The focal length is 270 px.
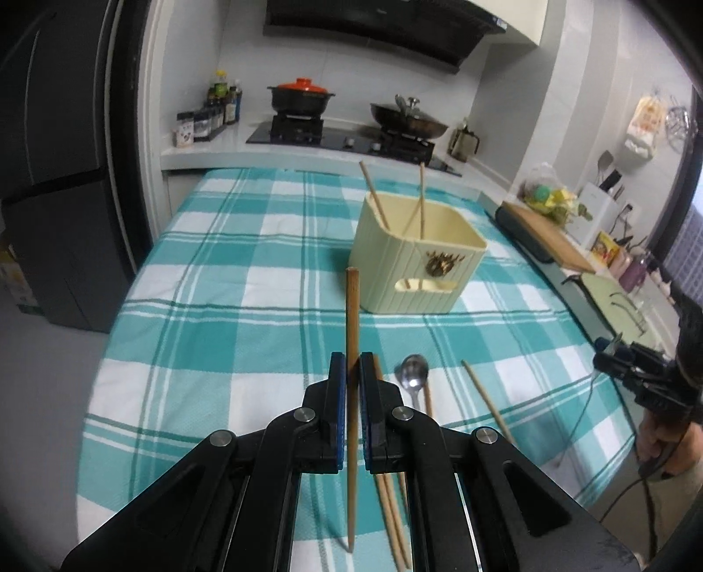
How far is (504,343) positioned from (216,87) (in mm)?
1227

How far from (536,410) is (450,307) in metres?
0.21

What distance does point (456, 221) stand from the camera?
400 millimetres

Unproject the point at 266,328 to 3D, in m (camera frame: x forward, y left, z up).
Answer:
(0.316, 0.100, -0.044)

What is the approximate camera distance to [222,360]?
0.27 meters

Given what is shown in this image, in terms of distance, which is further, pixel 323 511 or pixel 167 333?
pixel 167 333

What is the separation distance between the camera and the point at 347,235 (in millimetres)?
507

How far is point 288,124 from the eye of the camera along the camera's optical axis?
2.612 feet

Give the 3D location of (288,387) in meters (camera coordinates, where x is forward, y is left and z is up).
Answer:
(0.266, 0.063, -0.100)

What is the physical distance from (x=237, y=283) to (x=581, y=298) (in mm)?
691

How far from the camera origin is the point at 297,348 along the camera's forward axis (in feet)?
1.00

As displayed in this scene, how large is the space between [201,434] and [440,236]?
1.435 feet

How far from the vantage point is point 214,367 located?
0.26m

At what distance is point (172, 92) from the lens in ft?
1.65

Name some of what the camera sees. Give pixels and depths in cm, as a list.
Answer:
- loose wooden chopsticks [389, 506]: 18.9 cm
- small dark condiment bottles [207, 119]: 64.1 cm
- teal plaid tablecloth [220, 317]: 30.9 cm

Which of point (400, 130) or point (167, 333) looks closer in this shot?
point (167, 333)

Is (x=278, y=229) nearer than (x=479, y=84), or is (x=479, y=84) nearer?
(x=278, y=229)

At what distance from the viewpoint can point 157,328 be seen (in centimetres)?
27.3
